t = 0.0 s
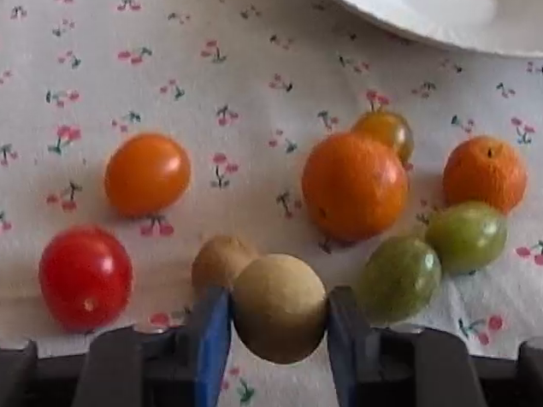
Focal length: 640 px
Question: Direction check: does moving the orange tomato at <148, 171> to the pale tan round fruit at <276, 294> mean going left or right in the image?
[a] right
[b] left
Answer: [a] right

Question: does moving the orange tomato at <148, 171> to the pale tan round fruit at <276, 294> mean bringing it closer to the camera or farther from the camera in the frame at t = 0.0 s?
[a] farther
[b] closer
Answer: [b] closer

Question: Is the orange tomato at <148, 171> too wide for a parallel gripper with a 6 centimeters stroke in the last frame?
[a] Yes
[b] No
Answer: [b] No

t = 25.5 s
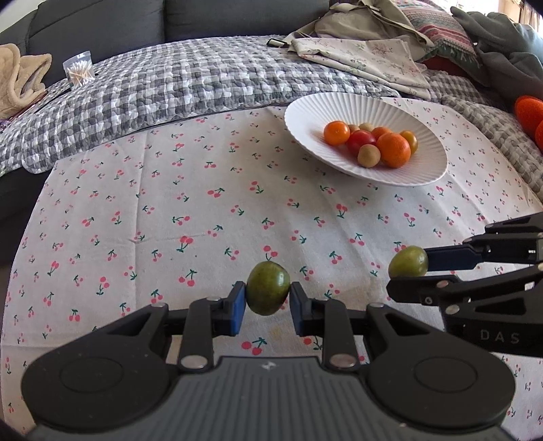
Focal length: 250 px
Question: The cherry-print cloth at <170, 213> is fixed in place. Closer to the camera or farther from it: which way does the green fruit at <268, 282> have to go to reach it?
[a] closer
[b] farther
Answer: [b] farther

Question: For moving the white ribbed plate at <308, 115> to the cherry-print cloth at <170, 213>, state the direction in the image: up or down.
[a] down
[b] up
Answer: [a] down

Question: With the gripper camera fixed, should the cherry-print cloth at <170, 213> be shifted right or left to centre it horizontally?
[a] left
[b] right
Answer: [b] right

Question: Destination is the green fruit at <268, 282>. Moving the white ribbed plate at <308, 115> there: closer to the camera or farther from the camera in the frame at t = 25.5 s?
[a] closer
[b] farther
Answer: [a] closer

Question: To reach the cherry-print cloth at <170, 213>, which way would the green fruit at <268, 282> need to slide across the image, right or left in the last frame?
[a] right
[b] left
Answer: [b] left

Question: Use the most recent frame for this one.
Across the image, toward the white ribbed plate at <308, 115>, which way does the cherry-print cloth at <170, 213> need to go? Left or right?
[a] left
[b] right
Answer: [b] right

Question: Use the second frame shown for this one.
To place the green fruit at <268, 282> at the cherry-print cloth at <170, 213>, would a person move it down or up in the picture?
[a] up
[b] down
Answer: [a] up

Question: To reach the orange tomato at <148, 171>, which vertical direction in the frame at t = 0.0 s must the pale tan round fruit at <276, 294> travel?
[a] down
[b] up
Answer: [b] up

